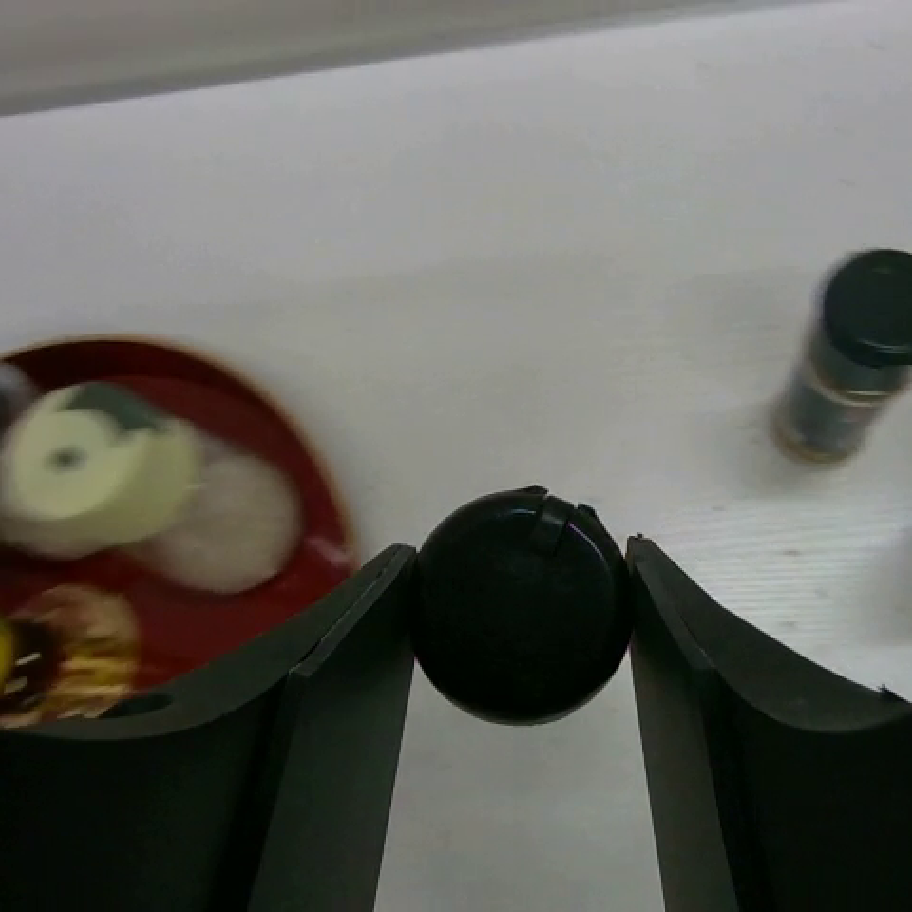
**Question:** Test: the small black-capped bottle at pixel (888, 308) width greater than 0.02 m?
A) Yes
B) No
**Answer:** A

